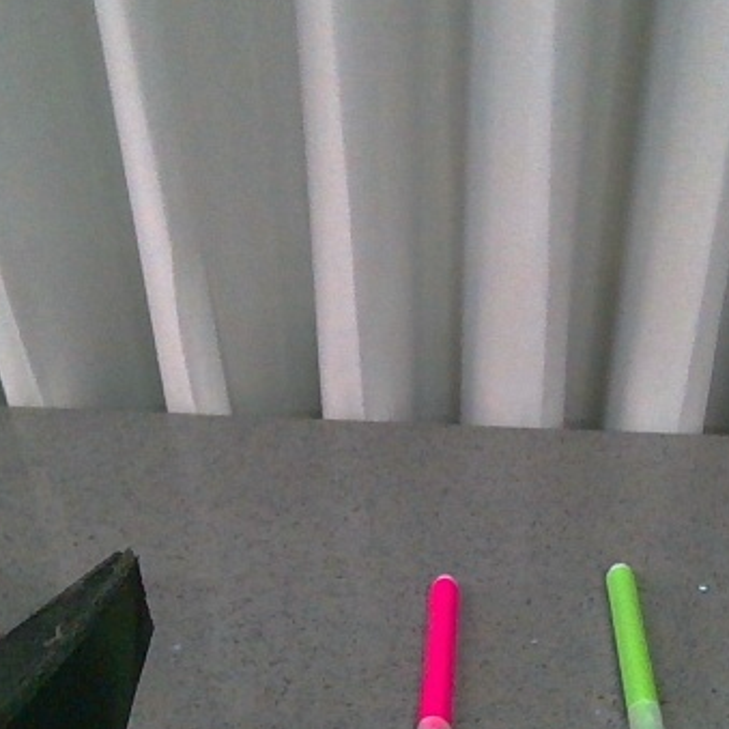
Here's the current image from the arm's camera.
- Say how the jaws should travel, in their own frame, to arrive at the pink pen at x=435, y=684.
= right 0.2 centimetres / down 26.3 centimetres / forward 21.2 centimetres
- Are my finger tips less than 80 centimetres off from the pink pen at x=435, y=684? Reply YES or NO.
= YES
